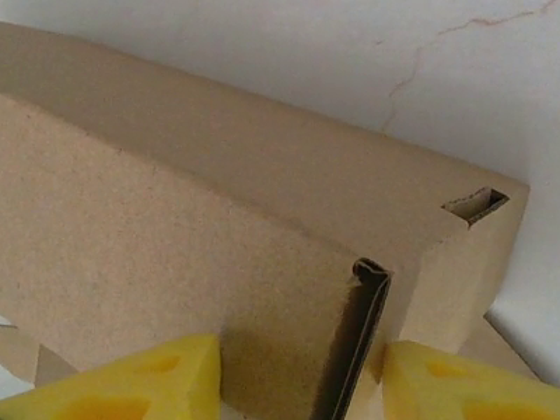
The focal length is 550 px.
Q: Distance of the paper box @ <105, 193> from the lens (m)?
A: It's roughly 0.11 m from the lens.
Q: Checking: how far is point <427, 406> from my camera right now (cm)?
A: 7 cm or so.
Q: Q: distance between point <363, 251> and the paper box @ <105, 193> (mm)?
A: Roughly 54 mm.
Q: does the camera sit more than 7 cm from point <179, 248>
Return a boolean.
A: true
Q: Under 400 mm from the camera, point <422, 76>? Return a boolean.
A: true
